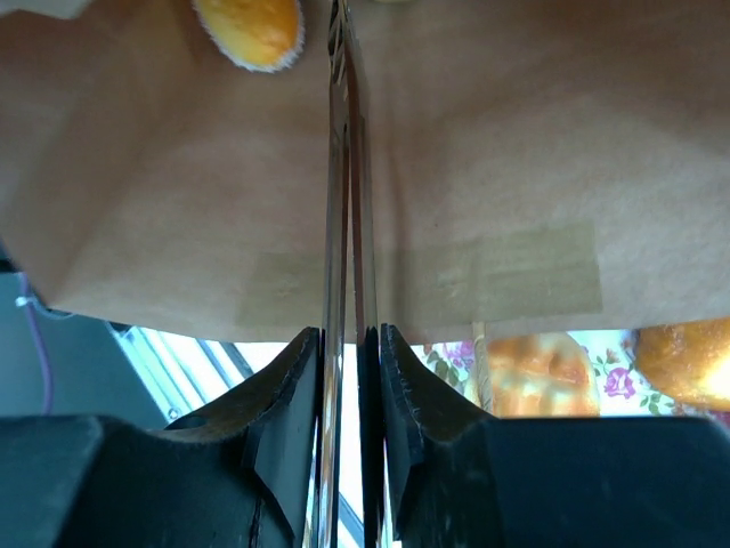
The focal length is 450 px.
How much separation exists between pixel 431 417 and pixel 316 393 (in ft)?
0.214

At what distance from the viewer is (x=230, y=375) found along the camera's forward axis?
36.8 cm

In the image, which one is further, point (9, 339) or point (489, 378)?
point (9, 339)

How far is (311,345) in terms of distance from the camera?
126 mm

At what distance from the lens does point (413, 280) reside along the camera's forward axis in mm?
200

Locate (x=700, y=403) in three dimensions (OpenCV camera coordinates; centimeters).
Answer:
(17.1, 6.5, 22.8)

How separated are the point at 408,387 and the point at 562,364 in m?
0.181

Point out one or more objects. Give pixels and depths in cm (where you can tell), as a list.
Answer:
- brown inner panel (171,171)
- floral tray (451,360): 29.8 cm

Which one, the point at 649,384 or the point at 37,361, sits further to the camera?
the point at 37,361

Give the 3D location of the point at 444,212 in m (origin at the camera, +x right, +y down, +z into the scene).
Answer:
(0.036, -0.030, 0.208)

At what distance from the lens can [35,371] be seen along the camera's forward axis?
0.430 meters

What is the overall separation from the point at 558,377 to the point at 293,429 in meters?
0.188

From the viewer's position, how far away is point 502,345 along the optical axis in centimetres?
25.7

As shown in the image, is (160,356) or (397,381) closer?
(397,381)

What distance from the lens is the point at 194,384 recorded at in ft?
1.251

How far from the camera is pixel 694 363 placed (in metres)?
0.218

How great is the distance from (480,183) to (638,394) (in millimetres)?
166

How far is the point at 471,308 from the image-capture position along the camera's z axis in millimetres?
188
